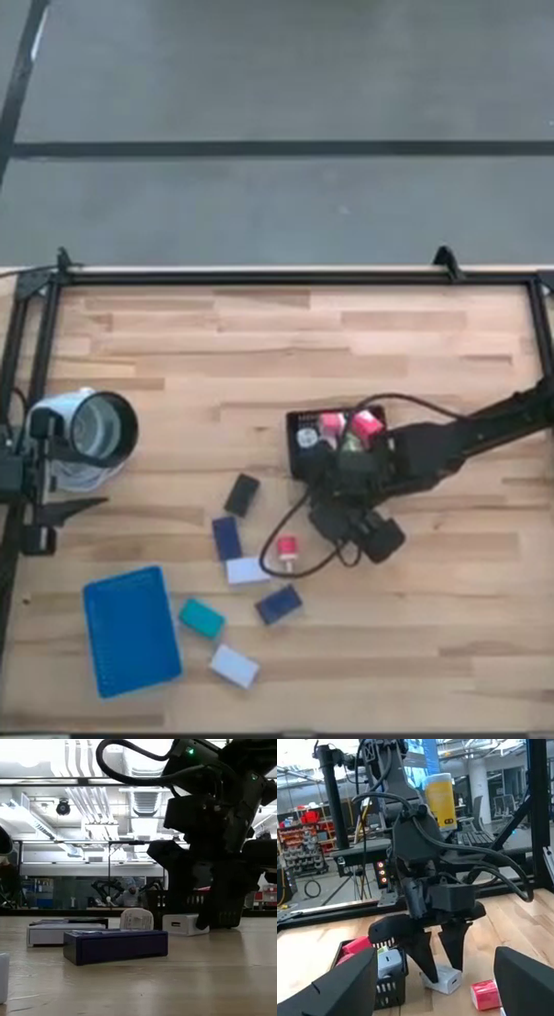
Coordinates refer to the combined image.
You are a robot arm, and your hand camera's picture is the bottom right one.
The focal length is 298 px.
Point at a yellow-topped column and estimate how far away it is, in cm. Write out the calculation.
Position in the image: (438, 797)
Opposite edges: (436, 774), (443, 830)
Size in pixels = sqrt((443 - 436)^2 + (830 - 774)^2) = 56 px
Physical size ≈ 20.6 cm
Distance from the camera = focal length * physical size / size in pixels = 298 * 20.6 / 56 = 109.6 cm
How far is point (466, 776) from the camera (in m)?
4.04
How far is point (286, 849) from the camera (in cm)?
443.1
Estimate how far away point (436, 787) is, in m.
1.12
